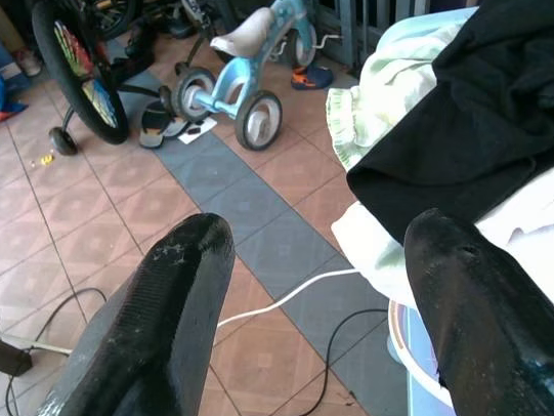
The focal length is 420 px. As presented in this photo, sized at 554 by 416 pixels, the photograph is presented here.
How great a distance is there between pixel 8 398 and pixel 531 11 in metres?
1.177

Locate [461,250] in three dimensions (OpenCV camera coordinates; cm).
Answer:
(3.5, 0.8, 7.7)

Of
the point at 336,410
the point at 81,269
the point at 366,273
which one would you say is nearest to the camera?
the point at 366,273

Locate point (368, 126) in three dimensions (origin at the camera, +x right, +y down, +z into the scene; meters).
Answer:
(0.060, -0.054, 0.270)

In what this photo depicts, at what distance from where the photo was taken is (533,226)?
0.191 metres

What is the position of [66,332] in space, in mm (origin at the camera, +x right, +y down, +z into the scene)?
(-507, 300, 1011)

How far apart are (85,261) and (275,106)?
66.4cm

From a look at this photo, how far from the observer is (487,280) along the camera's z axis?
0.219 ft

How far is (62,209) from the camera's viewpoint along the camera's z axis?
1.259 metres

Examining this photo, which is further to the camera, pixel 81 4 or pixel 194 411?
pixel 81 4

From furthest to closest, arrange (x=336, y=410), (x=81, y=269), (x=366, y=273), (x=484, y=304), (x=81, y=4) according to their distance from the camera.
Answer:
1. (x=81, y=4)
2. (x=81, y=269)
3. (x=336, y=410)
4. (x=366, y=273)
5. (x=484, y=304)

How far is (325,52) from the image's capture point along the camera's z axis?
136.8 centimetres

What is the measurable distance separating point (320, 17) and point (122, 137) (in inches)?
28.71

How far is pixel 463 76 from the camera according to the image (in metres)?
0.220

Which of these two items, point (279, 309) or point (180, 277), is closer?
point (180, 277)

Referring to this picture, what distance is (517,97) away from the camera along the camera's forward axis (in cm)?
19.4

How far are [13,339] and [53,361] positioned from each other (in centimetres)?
13.2

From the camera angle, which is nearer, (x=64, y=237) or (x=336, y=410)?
(x=336, y=410)

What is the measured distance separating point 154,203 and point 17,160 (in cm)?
64.0

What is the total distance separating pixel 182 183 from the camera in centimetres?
120.4

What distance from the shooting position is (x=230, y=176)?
1.173 metres

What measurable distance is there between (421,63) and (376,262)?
0.157 metres

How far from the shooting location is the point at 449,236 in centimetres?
8.4
